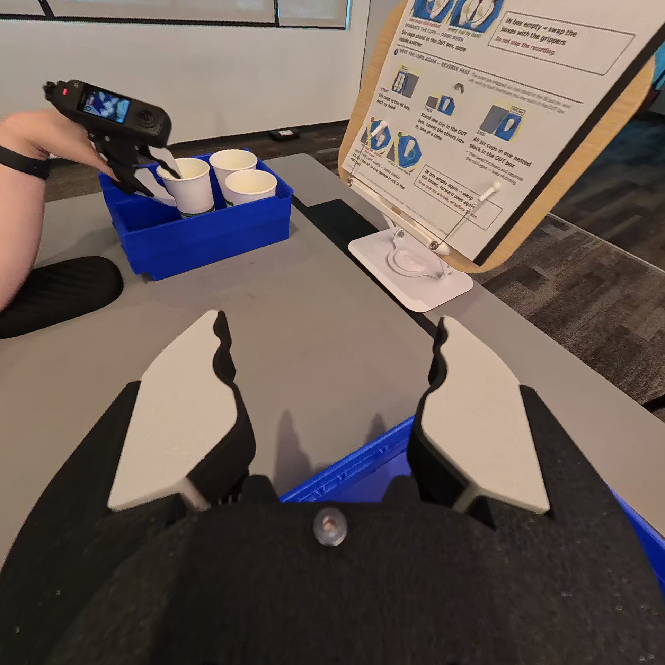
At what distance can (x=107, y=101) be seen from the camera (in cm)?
33.5

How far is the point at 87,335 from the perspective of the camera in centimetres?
40.9

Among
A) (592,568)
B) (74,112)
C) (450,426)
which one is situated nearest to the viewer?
(592,568)

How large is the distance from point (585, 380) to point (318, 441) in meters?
0.415

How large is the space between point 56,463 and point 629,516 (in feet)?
1.817

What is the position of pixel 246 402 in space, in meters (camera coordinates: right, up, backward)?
(-0.113, -0.092, -0.367)

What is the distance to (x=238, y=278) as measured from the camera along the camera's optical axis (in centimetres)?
50.4

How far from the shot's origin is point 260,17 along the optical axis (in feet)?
7.367

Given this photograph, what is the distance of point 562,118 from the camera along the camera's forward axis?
0.889 feet

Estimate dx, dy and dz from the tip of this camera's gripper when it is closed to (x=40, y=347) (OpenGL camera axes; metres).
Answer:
(-0.410, -0.031, -0.249)

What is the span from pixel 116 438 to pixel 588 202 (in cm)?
353.9

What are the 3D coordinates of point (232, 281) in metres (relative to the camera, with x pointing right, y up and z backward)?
(-0.179, 0.092, -0.499)

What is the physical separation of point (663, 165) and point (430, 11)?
4.906 metres

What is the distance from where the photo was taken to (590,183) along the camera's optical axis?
2737 mm

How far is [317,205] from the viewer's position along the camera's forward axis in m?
0.673

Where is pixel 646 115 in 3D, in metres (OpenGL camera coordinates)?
(5.050, 3.484, -4.487)

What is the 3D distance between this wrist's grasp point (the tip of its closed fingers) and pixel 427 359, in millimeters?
326

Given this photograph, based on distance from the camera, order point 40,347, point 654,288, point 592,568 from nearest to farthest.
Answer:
point 592,568
point 40,347
point 654,288

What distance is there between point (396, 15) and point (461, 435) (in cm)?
55.0

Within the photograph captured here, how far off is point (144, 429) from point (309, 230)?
0.594 meters

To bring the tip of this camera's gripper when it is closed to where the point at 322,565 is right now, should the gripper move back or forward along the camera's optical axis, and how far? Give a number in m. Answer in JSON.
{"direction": "back", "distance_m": 0.099}

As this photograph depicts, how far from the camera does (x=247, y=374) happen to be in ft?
1.281

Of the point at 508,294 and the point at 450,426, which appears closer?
the point at 450,426

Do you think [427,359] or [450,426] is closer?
[450,426]

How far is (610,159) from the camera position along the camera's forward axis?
3.204 meters

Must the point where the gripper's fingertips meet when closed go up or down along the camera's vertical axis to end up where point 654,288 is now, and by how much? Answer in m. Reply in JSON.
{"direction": "up", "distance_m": 0.269}

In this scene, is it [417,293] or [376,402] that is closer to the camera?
[376,402]
